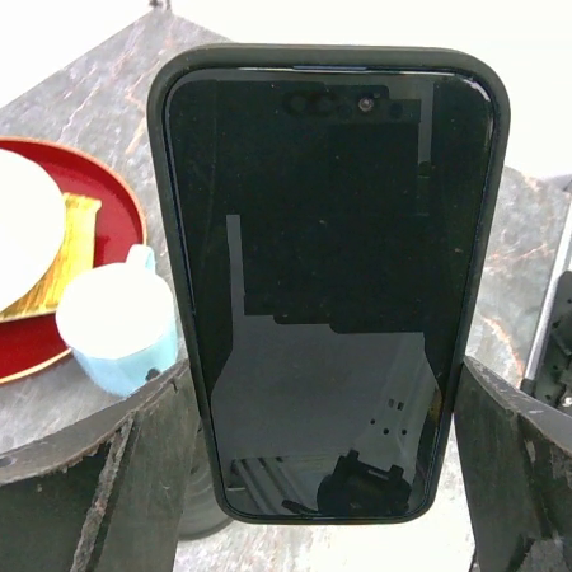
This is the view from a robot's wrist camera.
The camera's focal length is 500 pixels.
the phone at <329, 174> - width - 75 millimetres.
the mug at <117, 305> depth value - 378 millimetres.
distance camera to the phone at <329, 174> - 109 millimetres.
